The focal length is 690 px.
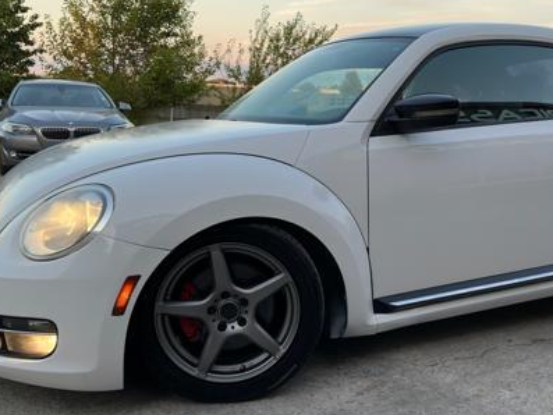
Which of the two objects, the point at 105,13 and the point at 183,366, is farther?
the point at 105,13

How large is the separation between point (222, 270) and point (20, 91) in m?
9.47

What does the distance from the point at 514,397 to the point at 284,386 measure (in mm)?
930

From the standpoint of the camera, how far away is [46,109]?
1023cm

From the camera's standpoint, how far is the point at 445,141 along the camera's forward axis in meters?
2.96

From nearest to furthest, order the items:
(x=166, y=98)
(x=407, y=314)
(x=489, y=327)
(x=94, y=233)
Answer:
(x=94, y=233) → (x=407, y=314) → (x=489, y=327) → (x=166, y=98)

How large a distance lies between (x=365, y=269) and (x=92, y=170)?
44.4 inches

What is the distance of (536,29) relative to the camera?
345 centimetres

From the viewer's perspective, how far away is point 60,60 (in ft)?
92.3

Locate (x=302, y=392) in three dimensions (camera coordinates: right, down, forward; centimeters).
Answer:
(11, 75, 279)

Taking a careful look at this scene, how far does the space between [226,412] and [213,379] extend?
132 mm

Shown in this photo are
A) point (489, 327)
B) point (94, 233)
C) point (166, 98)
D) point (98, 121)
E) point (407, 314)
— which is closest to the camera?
point (94, 233)

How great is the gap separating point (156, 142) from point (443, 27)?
58.1 inches

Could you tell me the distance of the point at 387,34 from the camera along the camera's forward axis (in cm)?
342

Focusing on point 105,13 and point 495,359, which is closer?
point 495,359

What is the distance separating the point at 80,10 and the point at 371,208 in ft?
90.1

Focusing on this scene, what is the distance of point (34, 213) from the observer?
255cm

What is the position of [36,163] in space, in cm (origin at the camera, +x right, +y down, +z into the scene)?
(-104, -19, 311)

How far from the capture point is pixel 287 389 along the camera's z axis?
9.22 ft

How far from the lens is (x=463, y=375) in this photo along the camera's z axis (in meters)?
2.92

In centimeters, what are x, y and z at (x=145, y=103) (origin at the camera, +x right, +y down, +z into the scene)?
(-446, -356, 2416)

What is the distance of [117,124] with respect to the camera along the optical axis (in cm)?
990

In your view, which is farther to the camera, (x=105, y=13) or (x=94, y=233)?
(x=105, y=13)
